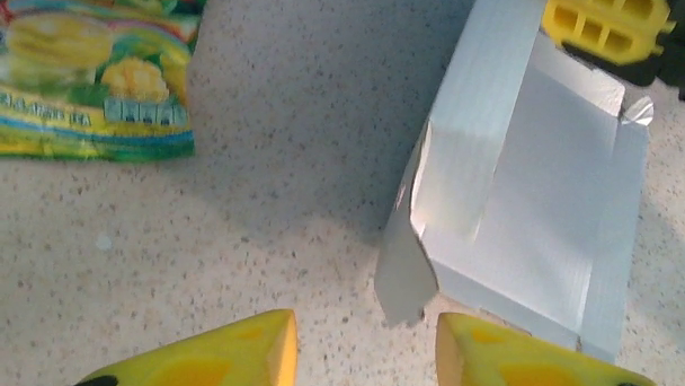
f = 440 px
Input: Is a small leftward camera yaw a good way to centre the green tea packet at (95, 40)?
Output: yes
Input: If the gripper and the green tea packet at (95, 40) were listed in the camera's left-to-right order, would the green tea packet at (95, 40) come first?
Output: yes
